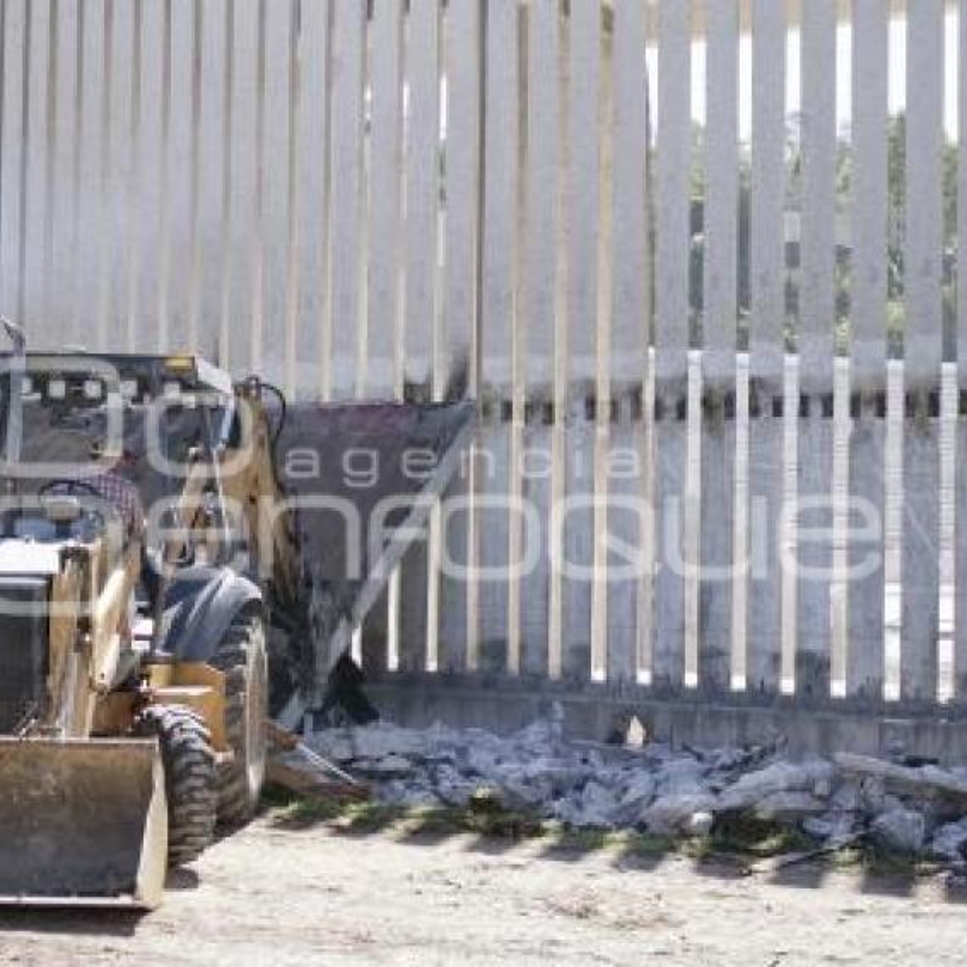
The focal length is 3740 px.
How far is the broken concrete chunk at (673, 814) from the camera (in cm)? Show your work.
Edges: (640, 816), (712, 813)
Actual span ≈ 32.8 cm
Apparent span = sqrt((712 - 640)^2 + (816 - 813)^2) = 72 px
Depth = focal length * actual span / apparent span = 3740 * 32.8 / 72 = 1703.8 cm
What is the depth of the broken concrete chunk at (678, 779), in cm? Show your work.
Edges: (658, 778), (704, 778)
Actual span ≈ 22.1 cm
Apparent span = 704 - 658 = 46 px
Depth = focal length * actual span / apparent span = 3740 * 22.1 / 46 = 1796.8 cm
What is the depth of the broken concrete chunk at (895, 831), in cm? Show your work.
Edges: (868, 831), (929, 831)
Actual span ≈ 26.2 cm
Apparent span = 929 - 868 = 61 px
Depth = focal length * actual span / apparent span = 3740 * 26.2 / 61 = 1606.4 cm
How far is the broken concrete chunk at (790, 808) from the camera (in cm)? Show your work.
Edges: (754, 808), (825, 805)
Actual span ≈ 32.4 cm
Apparent span = sqrt((825 - 754)^2 + (808 - 805)^2) = 71 px
Depth = focal length * actual span / apparent span = 3740 * 32.4 / 71 = 1706.7 cm
